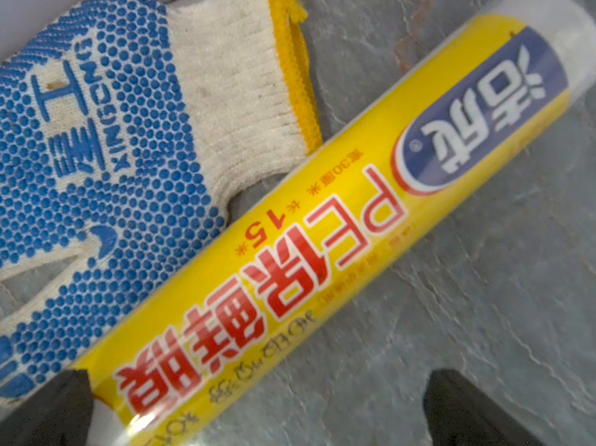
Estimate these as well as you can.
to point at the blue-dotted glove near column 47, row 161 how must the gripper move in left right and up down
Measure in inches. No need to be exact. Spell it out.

Three inches left, one inch up.

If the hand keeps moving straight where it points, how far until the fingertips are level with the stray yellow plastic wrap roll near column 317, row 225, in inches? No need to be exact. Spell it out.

One inch.

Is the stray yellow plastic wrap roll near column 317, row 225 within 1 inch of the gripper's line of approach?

No.

